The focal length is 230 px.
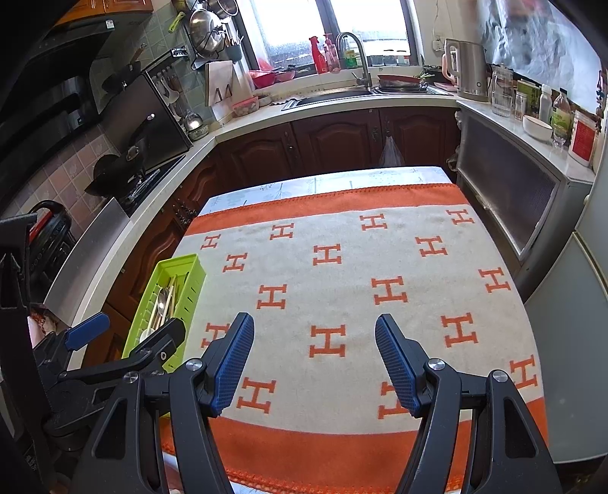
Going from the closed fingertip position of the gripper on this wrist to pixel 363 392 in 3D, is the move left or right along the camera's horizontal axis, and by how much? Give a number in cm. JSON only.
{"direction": "right", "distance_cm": 5.6}

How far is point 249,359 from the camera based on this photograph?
0.961 feet

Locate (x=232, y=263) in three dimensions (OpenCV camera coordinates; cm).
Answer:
(-15.6, 0.5, 42.7)

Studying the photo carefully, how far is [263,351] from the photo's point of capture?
29.7 centimetres

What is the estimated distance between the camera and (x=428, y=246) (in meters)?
0.35

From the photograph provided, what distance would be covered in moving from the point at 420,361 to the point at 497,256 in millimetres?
354

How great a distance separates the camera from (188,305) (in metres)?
0.35

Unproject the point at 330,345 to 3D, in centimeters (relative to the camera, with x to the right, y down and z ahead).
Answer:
(2.0, 10.8, 28.5)

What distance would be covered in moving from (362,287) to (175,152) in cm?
101.5

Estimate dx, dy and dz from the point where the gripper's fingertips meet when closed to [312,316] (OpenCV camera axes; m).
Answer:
(-0.003, 0.041, 0.189)

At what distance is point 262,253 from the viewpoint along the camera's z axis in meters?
0.42

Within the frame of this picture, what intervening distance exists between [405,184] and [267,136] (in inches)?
27.18

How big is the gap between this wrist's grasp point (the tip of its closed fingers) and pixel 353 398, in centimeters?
16.6

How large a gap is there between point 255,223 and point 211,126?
0.89m

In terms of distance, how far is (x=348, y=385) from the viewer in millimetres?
245

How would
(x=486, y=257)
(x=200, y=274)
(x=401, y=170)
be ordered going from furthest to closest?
(x=401, y=170) > (x=200, y=274) > (x=486, y=257)

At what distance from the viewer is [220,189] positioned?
3.125ft

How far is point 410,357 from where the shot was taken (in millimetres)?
80

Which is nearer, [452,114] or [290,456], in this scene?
[290,456]

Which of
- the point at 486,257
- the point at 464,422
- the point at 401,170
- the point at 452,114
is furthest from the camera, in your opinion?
the point at 452,114

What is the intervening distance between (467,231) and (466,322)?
180mm

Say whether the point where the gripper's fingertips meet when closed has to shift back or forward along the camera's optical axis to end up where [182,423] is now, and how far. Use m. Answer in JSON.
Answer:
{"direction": "back", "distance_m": 0.085}

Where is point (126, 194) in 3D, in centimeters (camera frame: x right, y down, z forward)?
(-70.7, -25.0, 63.6)

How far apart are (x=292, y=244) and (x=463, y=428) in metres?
0.39

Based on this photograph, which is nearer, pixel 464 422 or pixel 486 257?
pixel 464 422

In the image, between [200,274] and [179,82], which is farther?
[179,82]

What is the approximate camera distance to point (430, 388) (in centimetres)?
6.6
